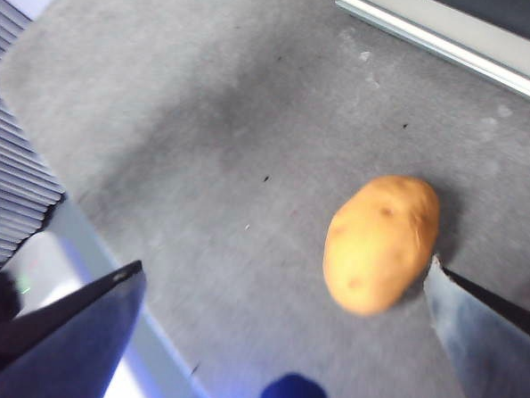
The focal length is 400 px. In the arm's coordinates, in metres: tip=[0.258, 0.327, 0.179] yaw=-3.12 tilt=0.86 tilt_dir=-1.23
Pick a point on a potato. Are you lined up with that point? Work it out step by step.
Potato: pixel (383, 231)
Spot straight below the gripper: (367, 328)
Error right in the image ≈ 0.023 m
Error up in the image ≈ 0.049 m
Image right, in the arm's axes = (cos(yaw), sin(yaw)) = (cos(-3.12), sin(-3.12)) = (-1.000, -0.022)
Image up, in the arm's axes = (-sin(yaw), cos(yaw)) = (0.022, -1.000)
Move = error right · image right + error up · image up = 0.023 · (-1.000, -0.022) + 0.049 · (0.022, -1.000) = (-0.022, -0.050) m
New position = tip + move = (0.258, 0.327) + (-0.022, -0.050) = (0.236, 0.277) m
Distance to move = √((-0.022)² + (-0.050)²) = 0.055 m
Lined up (within 0.02 m)? 0.055 ≥ 0.02, so no
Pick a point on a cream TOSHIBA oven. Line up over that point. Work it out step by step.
Cream TOSHIBA oven: pixel (500, 29)
Spot straight below the gripper: (367, 328)
Error right in the image ≈ 0.104 m
Error up in the image ≈ 0.160 m
Image right, in the arm's axes = (cos(yaw), sin(yaw)) = (cos(-3.12), sin(-3.12)) = (-1.000, -0.022)
Image up, in the arm's axes = (-sin(yaw), cos(yaw)) = (0.022, -1.000)
Move = error right · image right + error up · image up = 0.104 · (-1.000, -0.022) + 0.160 · (0.022, -1.000) = (-0.100, -0.162) m
New position = tip + move = (0.258, 0.327) + (-0.100, -0.162) = (0.158, 0.165) m
Distance to move = √((-0.100)² + (-0.162)²) = 0.190 m
Lined up to begin with (within 0.02 m)? 0.190 ≥ 0.02, so no
